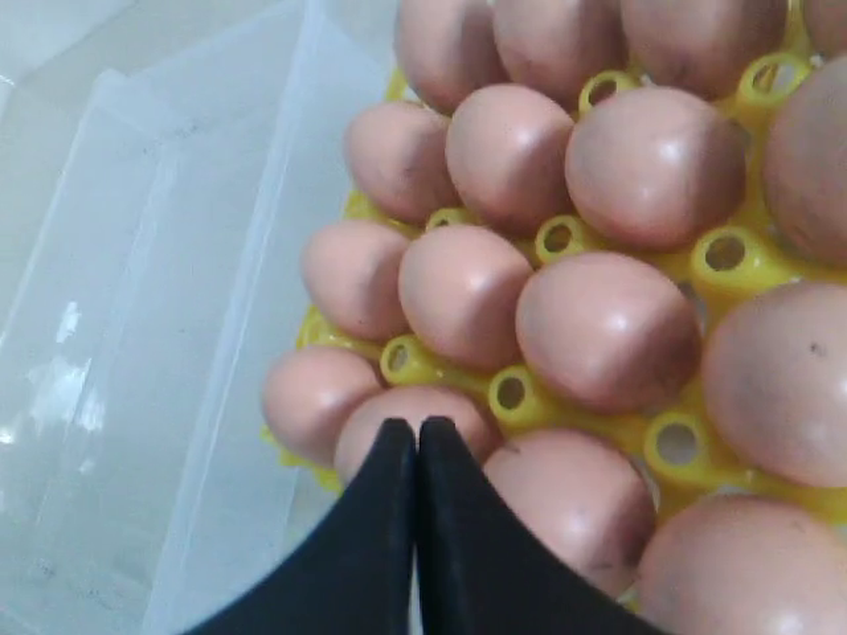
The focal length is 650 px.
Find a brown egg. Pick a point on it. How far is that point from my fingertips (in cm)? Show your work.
Where the fingertips would meet: at (418, 464), depth: about 12.0 cm
Brown egg: at (606, 327), depth: about 15.9 cm
Forward = object depth - fingertip depth = 15.9 - 12.0 = 3.9 cm
Right of the fingertips: about 4.6 cm
Down from the fingertips: about -2.3 cm
Distance = sqrt(forward^2 + right^2 + down^2) = sqrt(3.9^2 + 4.6^2 + (-2.3)^2) = 6.5 cm
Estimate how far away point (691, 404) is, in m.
0.16
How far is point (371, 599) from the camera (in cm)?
6.5
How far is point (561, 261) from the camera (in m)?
0.17
